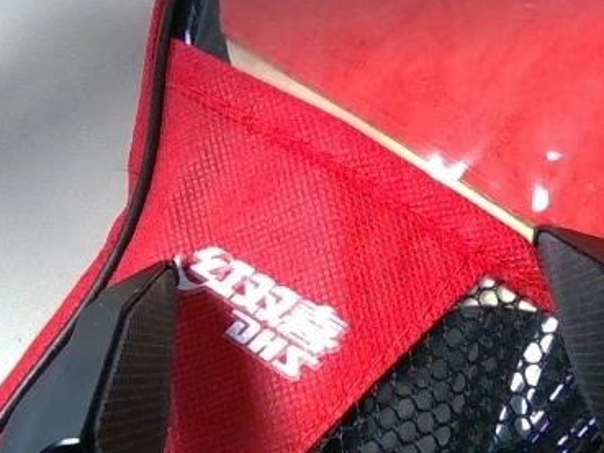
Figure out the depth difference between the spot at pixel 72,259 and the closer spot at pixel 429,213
0.024m
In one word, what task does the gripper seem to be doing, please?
Grasping
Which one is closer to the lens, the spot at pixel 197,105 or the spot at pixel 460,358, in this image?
the spot at pixel 460,358
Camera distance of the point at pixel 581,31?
0.150m
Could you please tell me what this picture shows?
It shows a close-up of a red fabric item with white Chinese characters and the letters DHS, with black mesh and a shiny red surface beside it and dark gripper fingers at the edges.
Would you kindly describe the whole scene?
A red woven fabric panel with black edging and a white DHS logo fills the middle of the view, next to some black mesh. A glossy red surface with a pale edge is at the upper right, and a plain grey surface is at the left. Dark, ridged gripper fingers reach in from the lower left and the right.
